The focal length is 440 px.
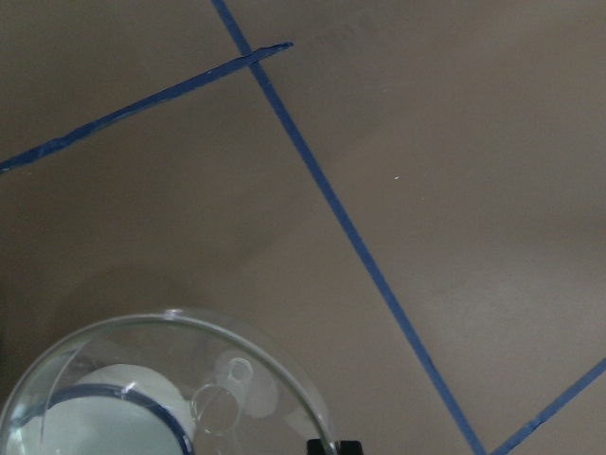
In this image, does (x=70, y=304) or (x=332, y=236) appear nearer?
(x=70, y=304)

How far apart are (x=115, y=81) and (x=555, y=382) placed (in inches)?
18.27

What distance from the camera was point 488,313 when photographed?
40.2 centimetres

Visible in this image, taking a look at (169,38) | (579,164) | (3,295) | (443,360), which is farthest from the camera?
(579,164)

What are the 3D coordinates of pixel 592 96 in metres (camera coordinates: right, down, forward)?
(0.301, -0.139, 0.455)

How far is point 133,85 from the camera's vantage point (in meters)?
0.345

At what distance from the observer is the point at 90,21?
1.120ft

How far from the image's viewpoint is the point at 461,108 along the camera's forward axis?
0.412 metres

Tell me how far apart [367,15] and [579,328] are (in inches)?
13.99

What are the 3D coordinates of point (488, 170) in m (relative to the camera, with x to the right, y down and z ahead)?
(0.174, -0.056, 0.414)

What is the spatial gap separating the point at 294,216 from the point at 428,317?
14.8cm

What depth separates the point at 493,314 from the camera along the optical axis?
0.403 meters

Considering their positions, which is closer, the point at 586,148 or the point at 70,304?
the point at 70,304

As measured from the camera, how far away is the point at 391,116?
395 mm

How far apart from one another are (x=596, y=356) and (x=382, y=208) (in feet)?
0.839

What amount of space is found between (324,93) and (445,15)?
5.85 inches

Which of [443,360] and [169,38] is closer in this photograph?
[169,38]

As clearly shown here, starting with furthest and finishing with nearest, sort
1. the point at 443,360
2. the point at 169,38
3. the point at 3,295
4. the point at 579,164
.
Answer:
the point at 579,164
the point at 443,360
the point at 169,38
the point at 3,295

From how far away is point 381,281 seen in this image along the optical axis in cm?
38.1

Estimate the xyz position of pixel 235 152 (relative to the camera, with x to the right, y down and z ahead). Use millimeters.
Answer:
(-56, -64, 362)

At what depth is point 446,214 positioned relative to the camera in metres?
0.401

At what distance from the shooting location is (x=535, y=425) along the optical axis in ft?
1.304

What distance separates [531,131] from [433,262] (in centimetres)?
16.9
